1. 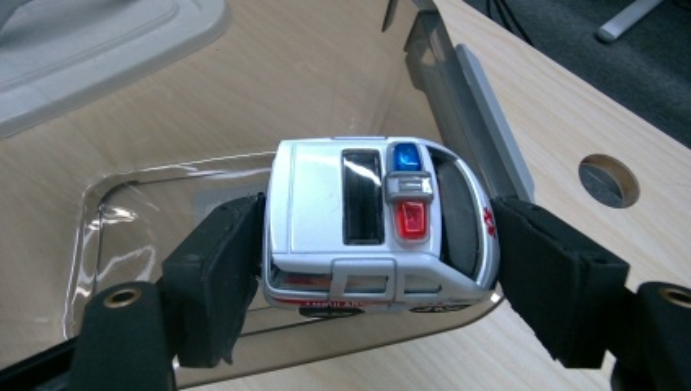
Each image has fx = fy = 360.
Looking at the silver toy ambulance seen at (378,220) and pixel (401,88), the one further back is pixel (401,88).
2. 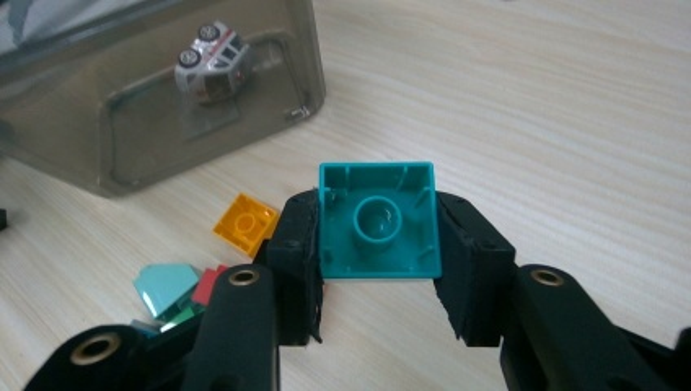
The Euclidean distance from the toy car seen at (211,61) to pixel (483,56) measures 21.0 cm.
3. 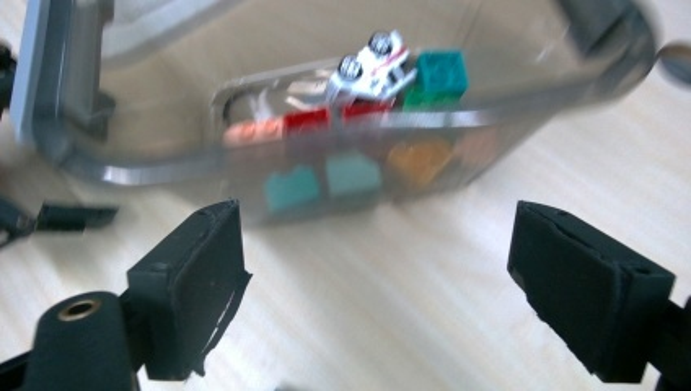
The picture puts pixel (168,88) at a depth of 28.7 cm.
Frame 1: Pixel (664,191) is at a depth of 28.5 cm.
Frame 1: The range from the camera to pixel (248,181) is 25.6 cm.
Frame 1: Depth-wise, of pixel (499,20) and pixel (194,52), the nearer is pixel (194,52).
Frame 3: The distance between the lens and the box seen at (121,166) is 11.7 cm.
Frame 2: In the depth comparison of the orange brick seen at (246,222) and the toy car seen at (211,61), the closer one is the toy car.
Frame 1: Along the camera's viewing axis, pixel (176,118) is 27.5 cm out.
